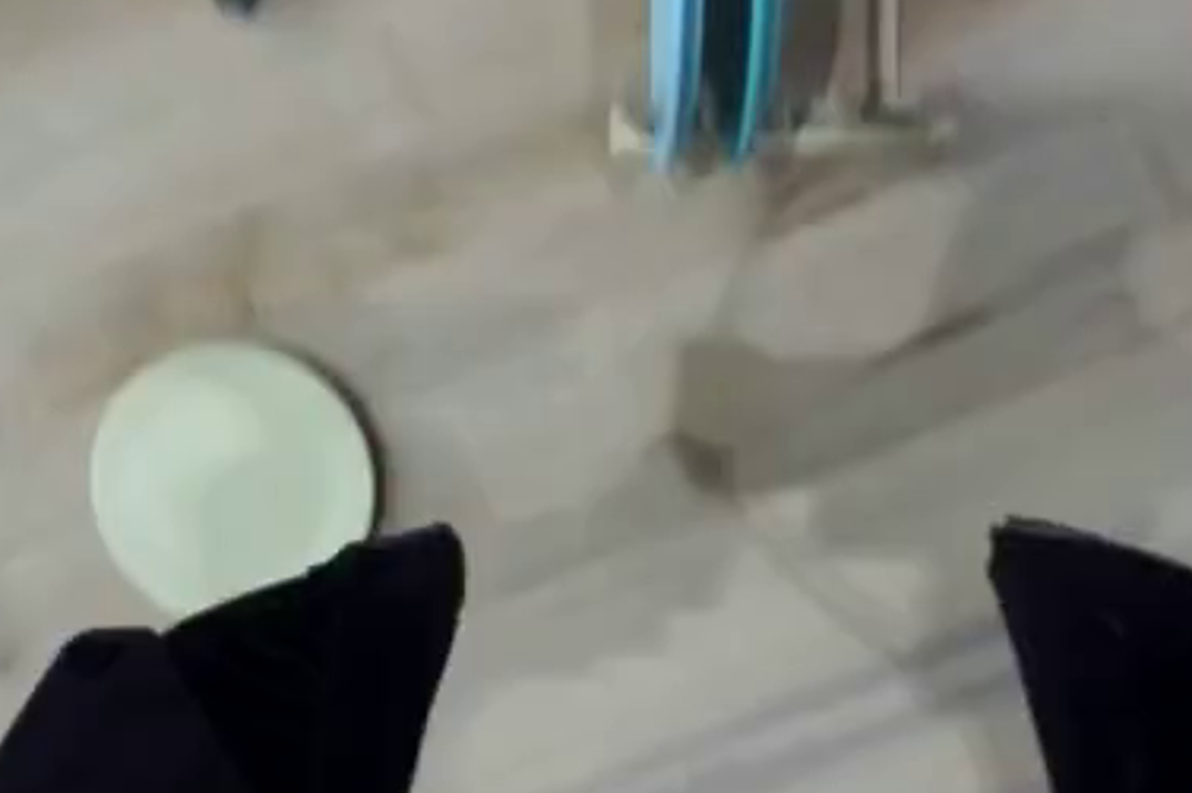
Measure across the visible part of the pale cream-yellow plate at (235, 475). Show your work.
Real span ≈ 12.2 cm
Edge pixels: (95, 516), (367, 412)
Span in the image = sqrt((367 - 95)^2 + (516 - 412)^2) = 291 px
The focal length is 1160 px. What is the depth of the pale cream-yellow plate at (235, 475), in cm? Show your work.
Depth = focal length * real span / span in the image = 1160 * 12.2 / 291 = 48.6 cm
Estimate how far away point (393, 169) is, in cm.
44.7
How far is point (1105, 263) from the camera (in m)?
0.433
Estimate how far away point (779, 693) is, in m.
0.458
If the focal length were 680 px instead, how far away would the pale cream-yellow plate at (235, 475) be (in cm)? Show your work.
Depth = focal length * real span / span in the image = 680 * 12.2 / 291 = 28.5 cm
